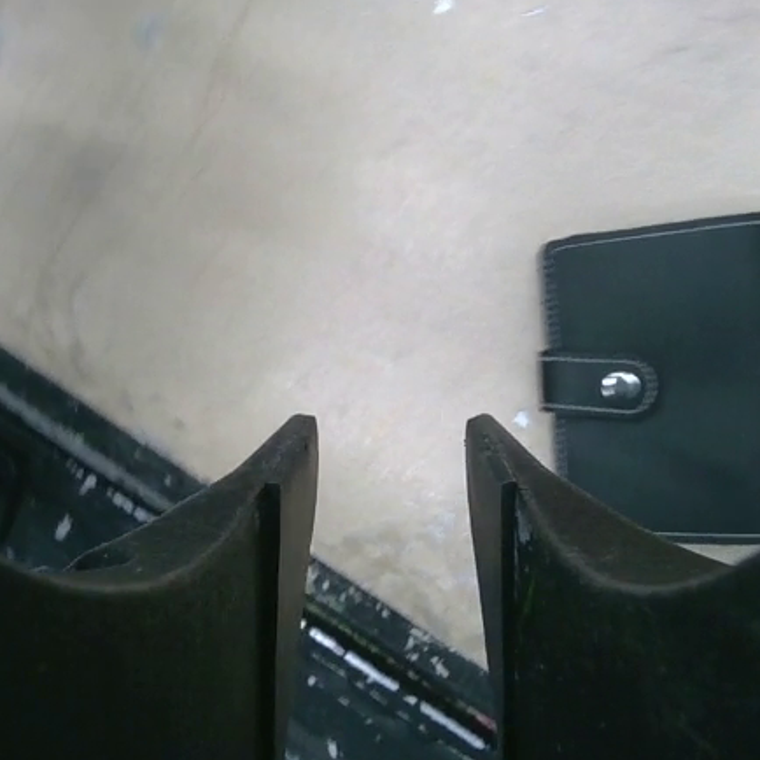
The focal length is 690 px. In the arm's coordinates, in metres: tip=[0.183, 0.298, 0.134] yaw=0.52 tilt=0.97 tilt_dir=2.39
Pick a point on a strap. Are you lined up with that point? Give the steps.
Strap: at (582, 384)
Spot straight below the gripper: (522, 402)
Gap right in the picture: about 0.025 m
Gap up in the picture: about 0.008 m
Picture right, in the arm's axes = (cos(yaw), sin(yaw)) = (cos(0.52), sin(0.52)) = (0.868, 0.497)
Picture up, in the arm's axes = (-sin(yaw), cos(yaw)) = (-0.497, 0.868)
Move = gap right * picture right + gap up * picture up = 0.025 * (0.868, 0.497) + 0.008 * (-0.497, 0.868) = (0.018, 0.019) m
New position = tip + move = (0.183, 0.298) + (0.018, 0.019) = (0.201, 0.317) m
Length of the move = sqrt(0.018^2 + 0.019^2) = 0.026 m
Lined up (within 0.02 m)? 0.026 >= 0.02, so no
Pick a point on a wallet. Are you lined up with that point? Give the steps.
Wallet: at (668, 361)
Spot straight below the gripper: (522, 402)
Gap right in the picture: about 0.052 m
Gap up in the picture: about 0.015 m
Picture right, in the arm's axes = (cos(yaw), sin(yaw)) = (cos(0.52), sin(0.52)) = (0.868, 0.497)
Picture up, in the arm's axes = (-sin(yaw), cos(yaw)) = (-0.497, 0.868)
Move = gap right * picture right + gap up * picture up = 0.052 * (0.868, 0.497) + 0.015 * (-0.497, 0.868) = (0.038, 0.039) m
New position = tip + move = (0.183, 0.298) + (0.038, 0.039) = (0.221, 0.337) m
Length of the move = sqrt(0.038^2 + 0.039^2) = 0.054 m
Lined up (within 0.02 m)? 0.054 >= 0.02, so no
